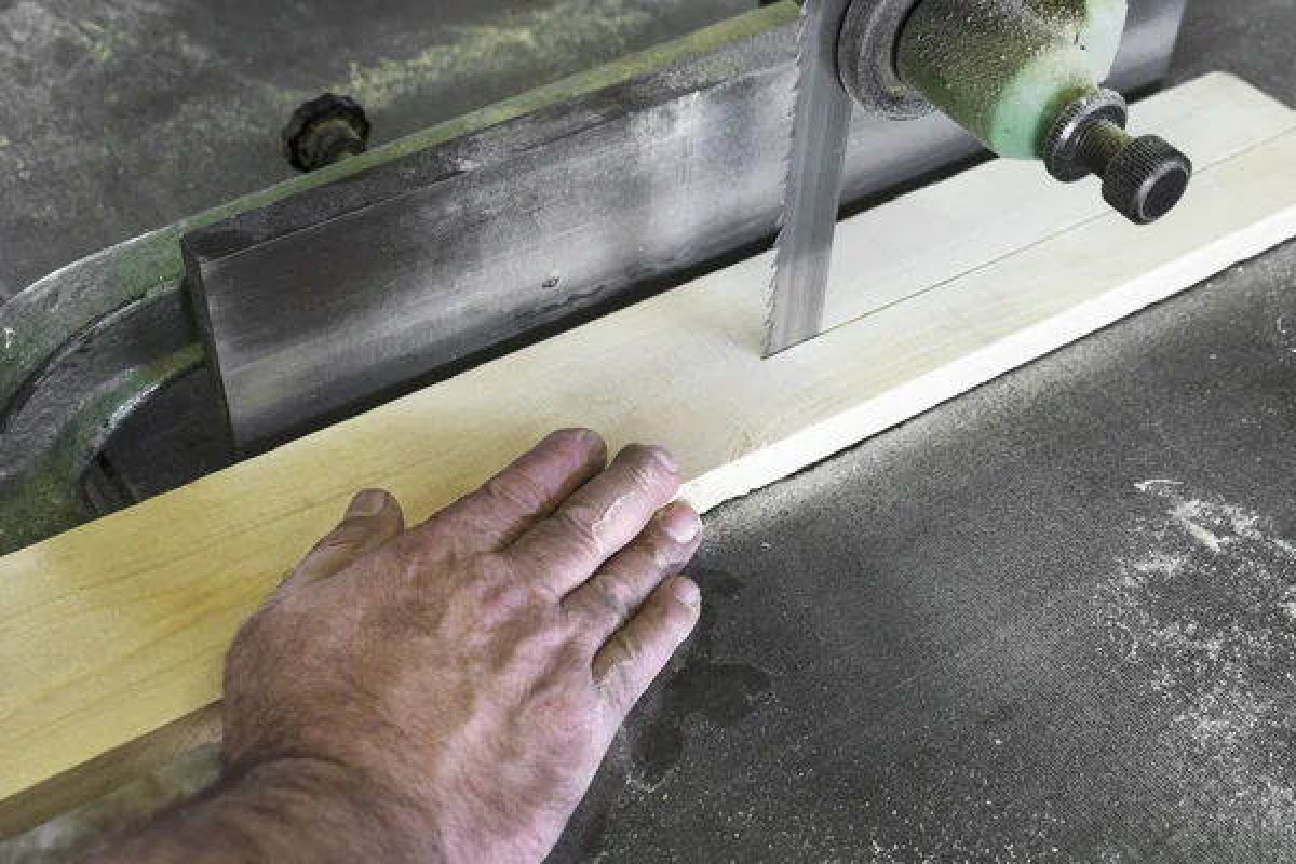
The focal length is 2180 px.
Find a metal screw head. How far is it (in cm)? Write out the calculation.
Position in the image: (1145, 180)
Endpoints: (1113, 206), (1180, 152)
Size in pixels = √((1180 - 1113)² + (206 - 152)²) = 86 px
Actual size ≈ 3.1 cm
Depth = focal length · actual size / size in pixels = 2180 · 3.1 / 86 = 78.6 cm
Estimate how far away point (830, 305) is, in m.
0.953
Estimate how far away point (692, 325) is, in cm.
94.5
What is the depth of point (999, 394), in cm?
94.1
